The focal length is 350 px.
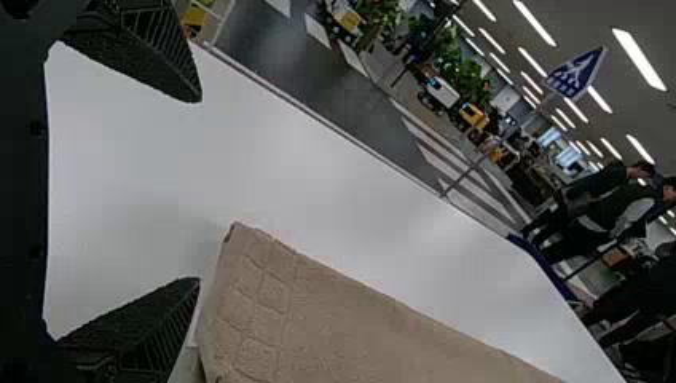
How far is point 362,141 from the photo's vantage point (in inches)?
143.21

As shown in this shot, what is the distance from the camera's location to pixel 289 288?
0.961 ft

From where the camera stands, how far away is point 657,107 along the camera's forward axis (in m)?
5.408

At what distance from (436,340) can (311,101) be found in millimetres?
3303

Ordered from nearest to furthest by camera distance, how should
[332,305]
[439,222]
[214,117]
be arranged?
[332,305] < [214,117] < [439,222]

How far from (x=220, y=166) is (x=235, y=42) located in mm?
3332

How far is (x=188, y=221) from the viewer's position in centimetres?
31.0

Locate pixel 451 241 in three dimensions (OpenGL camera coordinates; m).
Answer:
(0.232, -0.105, -0.702)

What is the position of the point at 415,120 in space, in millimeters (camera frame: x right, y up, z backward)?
(1498, 1351, -6707)

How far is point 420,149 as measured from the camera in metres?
5.134

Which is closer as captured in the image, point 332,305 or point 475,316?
point 332,305

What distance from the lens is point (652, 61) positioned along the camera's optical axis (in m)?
4.930

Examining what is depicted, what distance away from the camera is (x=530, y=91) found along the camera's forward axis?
7295mm

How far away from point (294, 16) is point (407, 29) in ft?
9.993

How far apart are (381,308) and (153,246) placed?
218mm

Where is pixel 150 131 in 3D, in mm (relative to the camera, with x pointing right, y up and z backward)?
(-196, 61, -359)

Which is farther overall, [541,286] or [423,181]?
[423,181]

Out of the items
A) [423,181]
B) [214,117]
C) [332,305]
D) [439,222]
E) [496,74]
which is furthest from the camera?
[496,74]

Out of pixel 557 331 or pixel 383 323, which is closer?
pixel 383 323

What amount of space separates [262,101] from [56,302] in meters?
0.457

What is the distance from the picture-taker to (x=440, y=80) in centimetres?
791.3

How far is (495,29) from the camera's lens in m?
7.108

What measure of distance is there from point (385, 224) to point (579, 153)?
8.478 m
